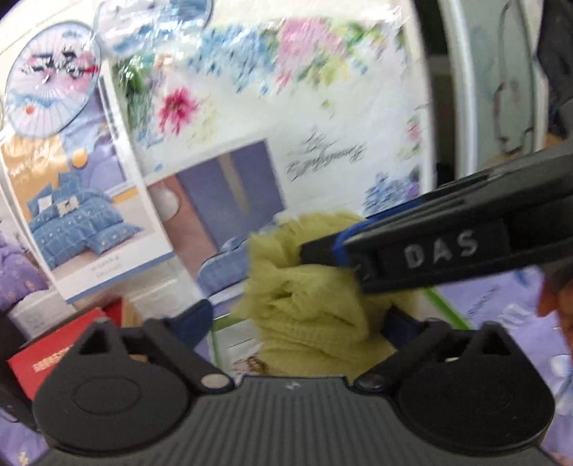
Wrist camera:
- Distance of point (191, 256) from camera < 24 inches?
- Yes
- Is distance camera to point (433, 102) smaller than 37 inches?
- Yes
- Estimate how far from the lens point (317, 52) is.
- 12.2 inches
